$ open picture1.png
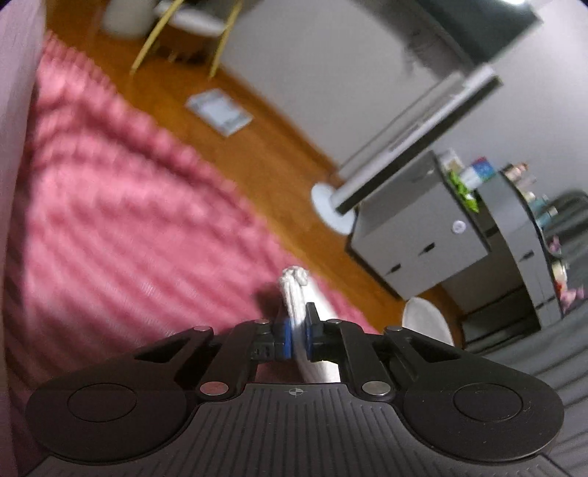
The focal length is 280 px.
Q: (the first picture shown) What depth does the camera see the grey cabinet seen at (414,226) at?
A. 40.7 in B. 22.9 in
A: A.
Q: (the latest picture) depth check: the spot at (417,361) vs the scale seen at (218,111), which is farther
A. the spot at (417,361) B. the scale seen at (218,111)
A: B.
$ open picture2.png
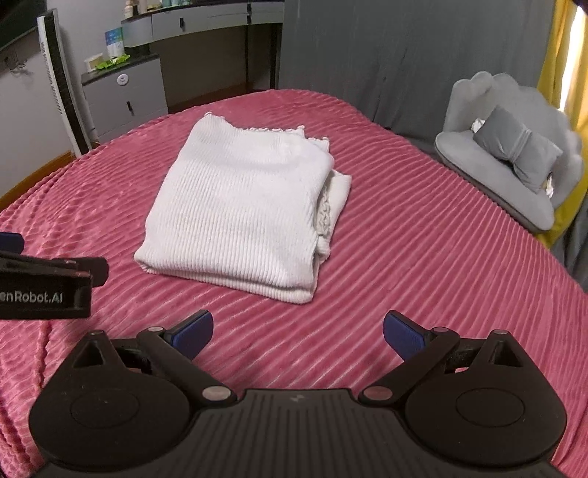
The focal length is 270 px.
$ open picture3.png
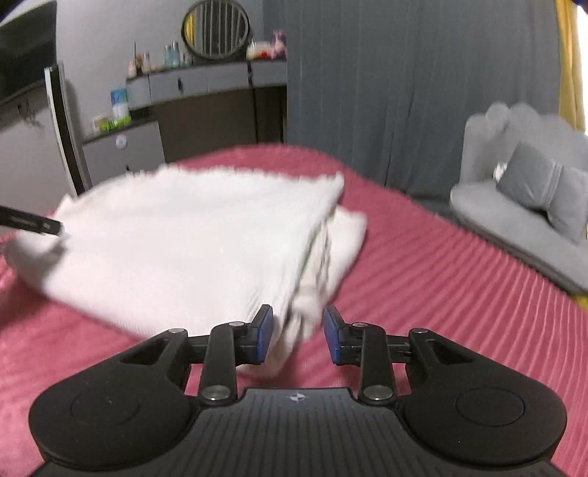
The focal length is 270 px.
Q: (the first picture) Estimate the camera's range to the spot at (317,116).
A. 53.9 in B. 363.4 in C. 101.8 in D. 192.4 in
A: A.
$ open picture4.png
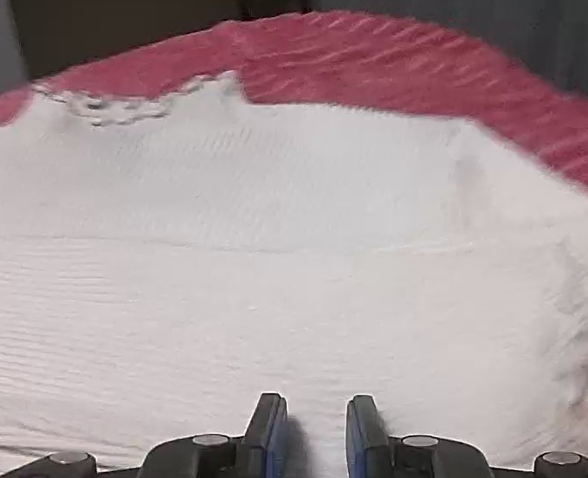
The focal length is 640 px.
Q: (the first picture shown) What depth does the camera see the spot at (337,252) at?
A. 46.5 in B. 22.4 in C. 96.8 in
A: A.
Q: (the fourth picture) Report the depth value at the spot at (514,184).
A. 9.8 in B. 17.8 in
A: A.
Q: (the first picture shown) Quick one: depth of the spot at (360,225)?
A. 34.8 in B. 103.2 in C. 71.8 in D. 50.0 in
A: D.
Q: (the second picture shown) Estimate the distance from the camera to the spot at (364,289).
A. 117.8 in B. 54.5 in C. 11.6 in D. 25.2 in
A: C.
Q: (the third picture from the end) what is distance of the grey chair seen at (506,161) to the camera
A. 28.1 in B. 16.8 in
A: A.
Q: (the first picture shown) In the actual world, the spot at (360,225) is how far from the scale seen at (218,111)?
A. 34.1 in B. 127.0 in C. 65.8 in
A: A.
